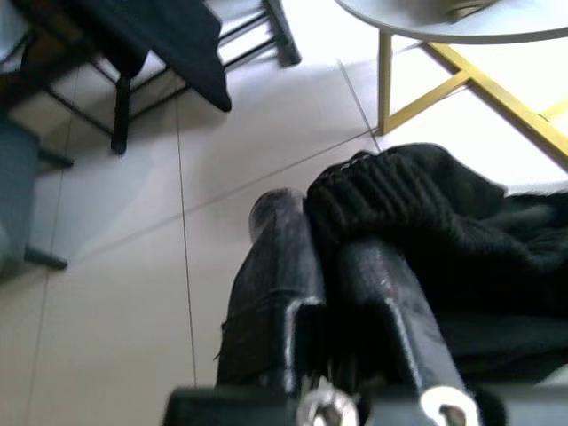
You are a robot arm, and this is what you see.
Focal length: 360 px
For the black garment at (426, 223) and the surface at (146, 239), whose distance to the camera is larger?

the surface at (146, 239)

How far does the camera sit from the surface at (193, 276)?

about 95.3cm

Determine the distance from the surface at (349, 136) to the black garment at (426, 223).

about 89.3cm

